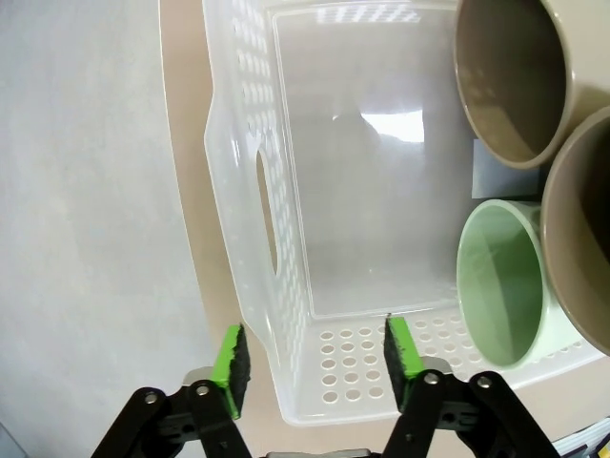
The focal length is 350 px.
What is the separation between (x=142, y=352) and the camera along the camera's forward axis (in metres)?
1.303

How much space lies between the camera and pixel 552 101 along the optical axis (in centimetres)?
12.9

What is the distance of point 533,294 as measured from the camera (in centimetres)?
16.0

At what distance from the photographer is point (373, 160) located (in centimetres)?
18.0

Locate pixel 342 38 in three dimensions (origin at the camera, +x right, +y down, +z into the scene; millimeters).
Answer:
(19, -98, 155)

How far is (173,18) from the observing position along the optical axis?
15.0 centimetres

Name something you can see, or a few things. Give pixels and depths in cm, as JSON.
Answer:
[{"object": "mint-green cup", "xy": [498, 283], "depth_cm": 17.4}]

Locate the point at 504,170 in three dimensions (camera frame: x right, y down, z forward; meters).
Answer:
(0.118, -0.037, 0.178)

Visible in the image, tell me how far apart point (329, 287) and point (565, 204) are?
0.467 ft

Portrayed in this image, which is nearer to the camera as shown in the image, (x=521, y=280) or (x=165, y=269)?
(x=521, y=280)

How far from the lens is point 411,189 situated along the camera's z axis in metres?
0.185

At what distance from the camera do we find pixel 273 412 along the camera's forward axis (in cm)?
26.0

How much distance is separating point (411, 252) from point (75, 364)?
179.8 centimetres

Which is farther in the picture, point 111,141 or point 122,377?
point 122,377

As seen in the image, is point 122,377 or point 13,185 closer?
point 13,185

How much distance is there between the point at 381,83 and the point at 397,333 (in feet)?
0.398

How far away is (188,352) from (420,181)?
132.9 cm

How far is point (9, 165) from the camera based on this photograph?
0.989 meters
